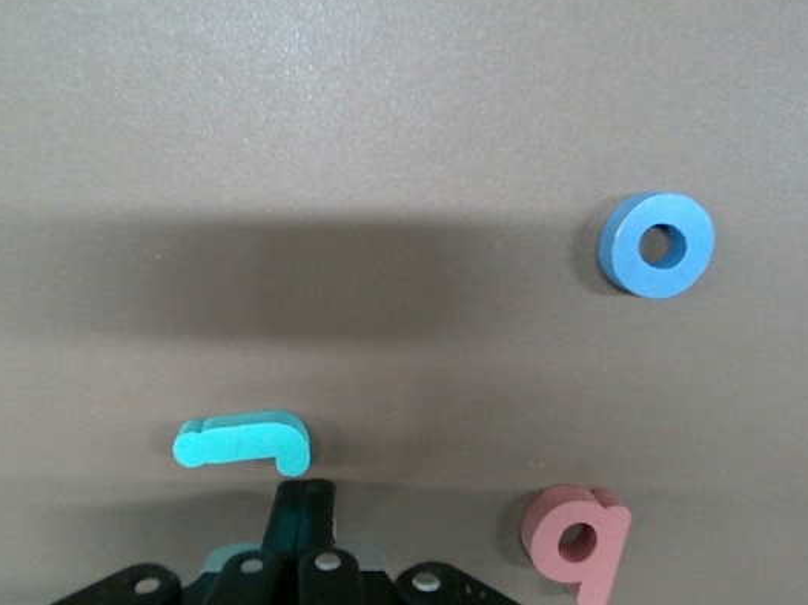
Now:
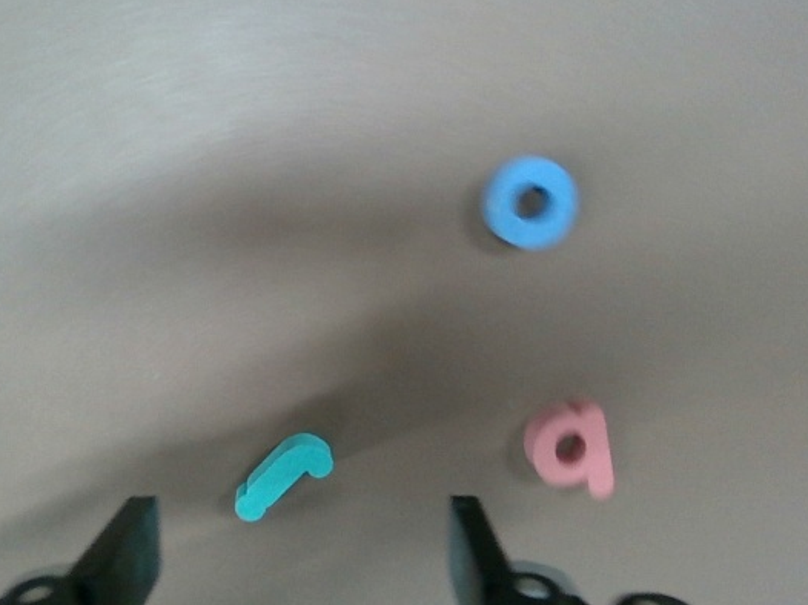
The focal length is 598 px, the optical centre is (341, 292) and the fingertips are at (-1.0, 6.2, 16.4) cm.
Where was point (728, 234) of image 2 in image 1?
out of view
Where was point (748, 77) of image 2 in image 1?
out of view
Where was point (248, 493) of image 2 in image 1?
[197, 436]
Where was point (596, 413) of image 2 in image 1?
[623, 514]
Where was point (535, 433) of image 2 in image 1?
[545, 509]
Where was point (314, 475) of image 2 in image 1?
[281, 467]
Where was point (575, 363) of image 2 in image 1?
[622, 447]
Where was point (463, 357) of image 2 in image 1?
[504, 390]
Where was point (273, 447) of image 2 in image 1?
[249, 410]
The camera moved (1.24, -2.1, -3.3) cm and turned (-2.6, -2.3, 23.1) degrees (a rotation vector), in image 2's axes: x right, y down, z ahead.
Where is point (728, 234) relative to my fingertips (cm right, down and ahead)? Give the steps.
Match in image 1: out of view, so can't triangulate
Depth by eye ≈ 18.4 cm
Right of the camera ≈ 12.1 cm
Down from the camera ≈ -1.8 cm
From the fingertips = (right, down, depth) - fingertips = (12.1, -1.8, 18.4) - (-1.0, 6.2, 16.4) = (13.1, -8.0, 2.0) cm
Would closing now pinch that exact spot? no
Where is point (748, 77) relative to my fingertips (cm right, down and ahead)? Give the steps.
Match in image 1: out of view, so can't triangulate
Depth by eye ≈ 17.3 cm
Right of the camera ≈ 12.0 cm
Down from the camera ≈ -6.3 cm
From the fingertips = (right, down, depth) - fingertips = (12.0, -6.3, 17.3) - (-1.0, 6.2, 16.4) = (13.0, -12.5, 0.9) cm
Would closing now pinch that exact spot? no
